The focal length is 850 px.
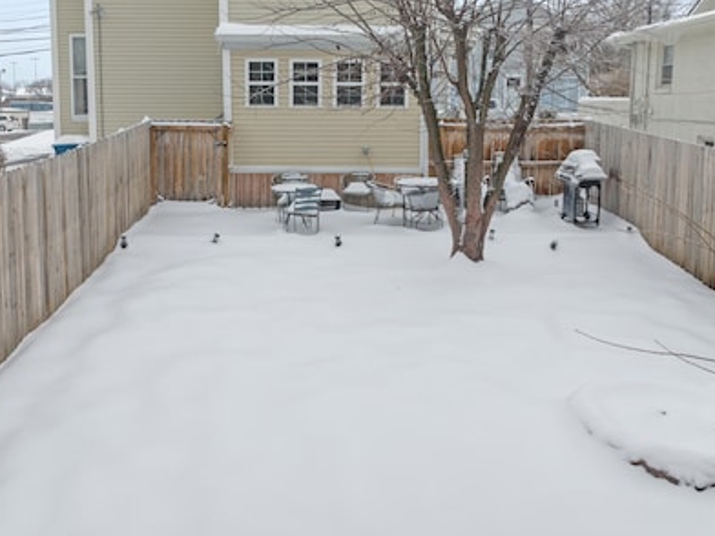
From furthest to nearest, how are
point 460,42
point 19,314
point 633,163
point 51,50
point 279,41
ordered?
point 51,50 > point 279,41 > point 633,163 > point 460,42 > point 19,314

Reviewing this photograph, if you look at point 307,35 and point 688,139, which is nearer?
point 307,35

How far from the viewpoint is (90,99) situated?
1720cm

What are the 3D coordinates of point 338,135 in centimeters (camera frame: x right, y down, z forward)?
(-35, -241, 1543)

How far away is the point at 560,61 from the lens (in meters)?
9.77

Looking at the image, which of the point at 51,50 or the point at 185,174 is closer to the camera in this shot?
the point at 185,174

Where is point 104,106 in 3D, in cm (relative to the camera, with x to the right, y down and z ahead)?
(-520, -332, 1726)

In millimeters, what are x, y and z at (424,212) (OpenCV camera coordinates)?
(973, -821, 12538)

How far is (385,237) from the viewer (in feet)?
37.0

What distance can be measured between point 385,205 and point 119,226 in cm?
415

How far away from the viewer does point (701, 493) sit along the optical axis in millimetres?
4550

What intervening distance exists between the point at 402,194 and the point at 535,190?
172 inches

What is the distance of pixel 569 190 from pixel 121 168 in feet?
21.7

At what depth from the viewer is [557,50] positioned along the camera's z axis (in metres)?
9.04

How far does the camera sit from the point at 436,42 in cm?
938

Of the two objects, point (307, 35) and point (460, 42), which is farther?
point (307, 35)

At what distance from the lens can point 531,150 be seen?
15.9 metres

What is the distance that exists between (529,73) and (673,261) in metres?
2.84

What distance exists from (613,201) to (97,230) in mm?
7986

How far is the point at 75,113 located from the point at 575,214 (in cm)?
1141

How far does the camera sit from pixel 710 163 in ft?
30.1

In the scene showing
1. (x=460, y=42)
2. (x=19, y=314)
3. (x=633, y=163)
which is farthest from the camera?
(x=633, y=163)

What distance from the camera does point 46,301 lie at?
7.20m
